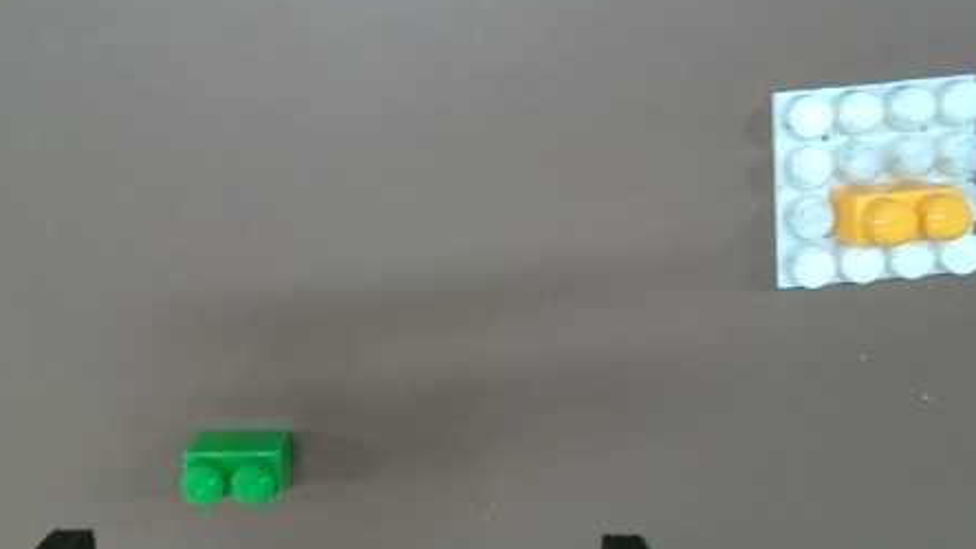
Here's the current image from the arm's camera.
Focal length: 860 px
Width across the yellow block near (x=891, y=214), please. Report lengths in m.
Maybe 0.036 m.
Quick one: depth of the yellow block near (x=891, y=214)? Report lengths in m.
It's roughly 0.517 m from the lens.
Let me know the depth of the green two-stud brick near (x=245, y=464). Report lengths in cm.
Maybe 55.0 cm.
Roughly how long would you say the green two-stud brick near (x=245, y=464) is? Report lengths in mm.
Maybe 67 mm.
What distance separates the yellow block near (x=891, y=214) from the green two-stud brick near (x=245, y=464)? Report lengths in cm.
Estimated: 43.1 cm.
